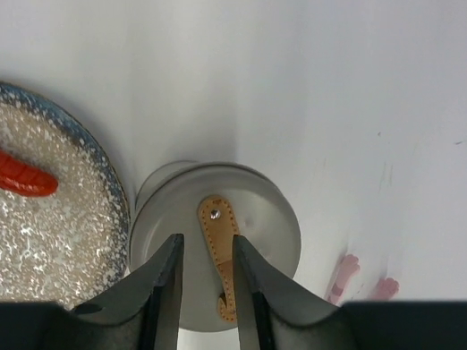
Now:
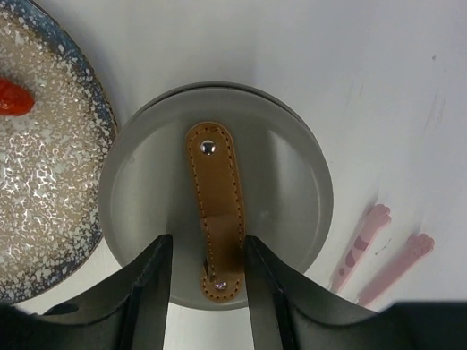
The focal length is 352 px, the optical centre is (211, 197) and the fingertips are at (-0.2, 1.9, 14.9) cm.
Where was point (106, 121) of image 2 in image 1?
[117, 197]
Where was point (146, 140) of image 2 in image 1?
[166, 213]
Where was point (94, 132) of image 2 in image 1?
[107, 206]
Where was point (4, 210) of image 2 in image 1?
[27, 277]
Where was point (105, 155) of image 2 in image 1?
[116, 225]
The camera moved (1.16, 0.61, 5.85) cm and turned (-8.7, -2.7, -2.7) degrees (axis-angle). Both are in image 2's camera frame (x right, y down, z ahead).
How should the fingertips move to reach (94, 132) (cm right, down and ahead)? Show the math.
Same point in image 1: (107, 206)
Lens distortion: small
With the camera's turn undone = (107, 206) rotated by (8.7, 2.7, 2.7) degrees = (125, 148)
Parallax in x = 125 − 94 = 31 px
Pixels from centre = 125 − 211 = -86 px
Depth = (focal length × move right − pixels from centre × move ahead) ÷ parallax = (352 × 1.16 − (-86) × 5.85) ÷ 31 = (408.32 − (-503.1)) ÷ 31 = 911.42 ÷ 31 = 29.4 cm
Right of the camera = (x − centre x) × depth ÷ focal length = (94 − 211) × 29.4 ÷ 352 = -9.8 cm
Down from the camera = (y − centre y) × depth ÷ focal length = (132 − 197) × 29.4 ÷ 352 = -5.4 cm
Offset = (right, down, depth) − fingertips = (-9.8, -5.4, 29.4) − (-0.2, 1.9, 14.9) = (-9.6, -7.3, 14.5) cm
Would closing now pinch that exact spot? no
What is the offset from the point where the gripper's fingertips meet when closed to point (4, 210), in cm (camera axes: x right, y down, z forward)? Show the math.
Same point in image 1: (27, 277)
Lens distortion: small
With the camera's turn undone = (27, 277) rotated by (8.7, 2.7, 2.7) degrees = (49, 213)
Parallax in x = 49 − 4 = 45 px
Pixels from centre = 49 − 211 = -162 px
Depth = (focal length × move right − pixels from centre × move ahead) ÷ parallax = (352 × 1.16 − (-162) × 5.85) ÷ 45 = (408.32 − (-947.7)) ÷ 45 = 1356.02 ÷ 45 = 30.1 cm
Right of the camera ≈ -17.9 cm
Down from the camera ≈ 1.2 cm
Offset = (right, down, depth) − fingertips = (-17.9, 1.2, 30.1) − (-0.2, 1.9, 14.9) = (-17.7, -0.7, 15.2) cm
Would closing now pinch that exact spot? no
